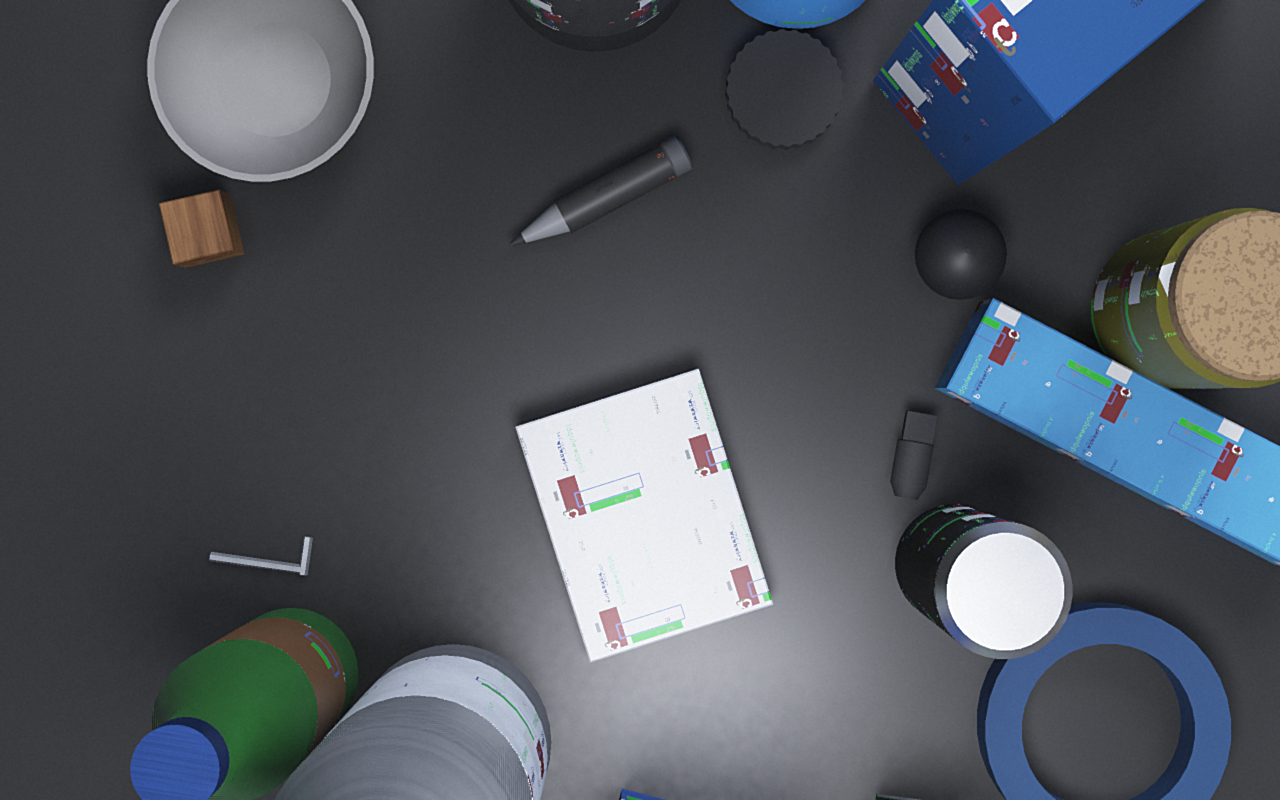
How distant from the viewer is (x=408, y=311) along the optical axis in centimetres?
92.2

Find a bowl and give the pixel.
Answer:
(260, 82)

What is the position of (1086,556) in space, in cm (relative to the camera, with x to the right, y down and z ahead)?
(20.0, 7.0, 92.2)

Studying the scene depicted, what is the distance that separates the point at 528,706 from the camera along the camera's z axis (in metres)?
0.869

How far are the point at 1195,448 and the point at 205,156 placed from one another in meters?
0.445

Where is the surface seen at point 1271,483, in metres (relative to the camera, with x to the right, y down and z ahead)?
(0.271, 0.036, 0.884)

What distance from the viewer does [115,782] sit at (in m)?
0.923

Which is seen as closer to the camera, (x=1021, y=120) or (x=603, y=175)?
(x=1021, y=120)

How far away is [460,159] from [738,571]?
0.728 feet

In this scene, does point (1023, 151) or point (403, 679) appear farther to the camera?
point (1023, 151)

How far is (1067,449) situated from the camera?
88.4 cm

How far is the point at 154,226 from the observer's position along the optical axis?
922 mm

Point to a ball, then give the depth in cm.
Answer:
(960, 254), 88.2 cm

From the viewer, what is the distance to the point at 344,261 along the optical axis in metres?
0.922

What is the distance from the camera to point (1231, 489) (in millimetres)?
884

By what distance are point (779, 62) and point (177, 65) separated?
0.869 feet

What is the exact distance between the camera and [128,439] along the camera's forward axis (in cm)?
92.2

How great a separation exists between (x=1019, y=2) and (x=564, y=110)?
0.271 m

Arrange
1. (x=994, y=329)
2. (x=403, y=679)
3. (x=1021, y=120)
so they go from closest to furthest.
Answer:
(x=1021, y=120) → (x=403, y=679) → (x=994, y=329)
